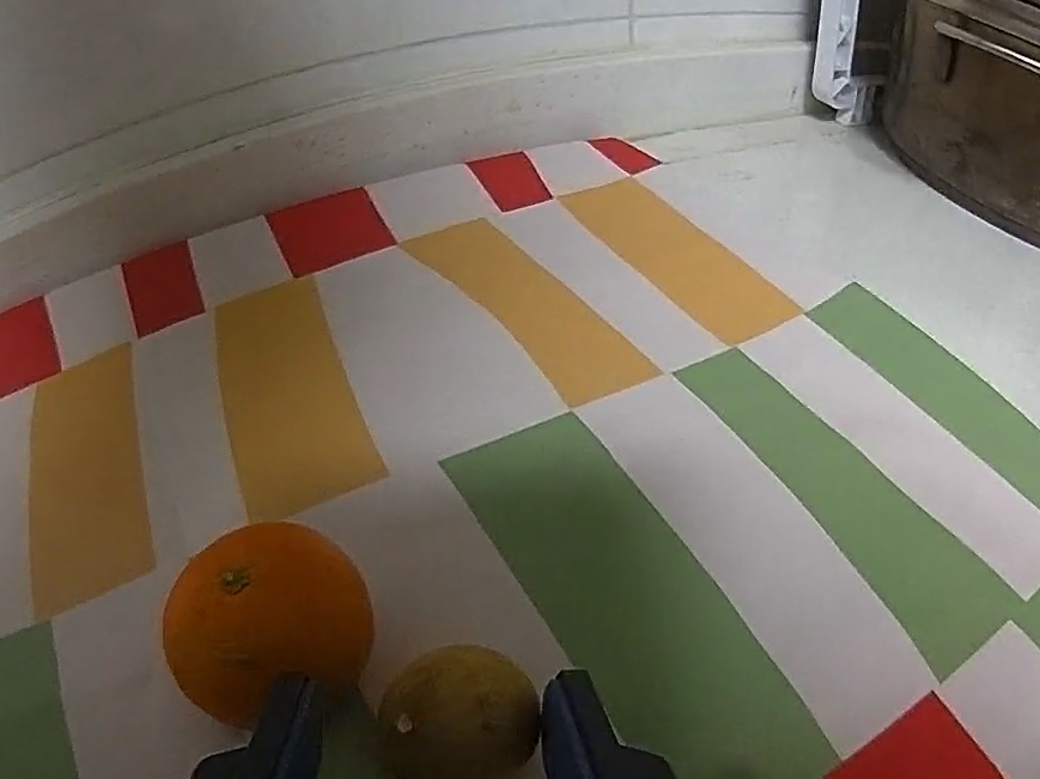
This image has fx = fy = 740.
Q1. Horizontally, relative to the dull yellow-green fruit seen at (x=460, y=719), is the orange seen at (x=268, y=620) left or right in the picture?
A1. left

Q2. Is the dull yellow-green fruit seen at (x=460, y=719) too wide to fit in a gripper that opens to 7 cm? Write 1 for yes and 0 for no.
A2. 0

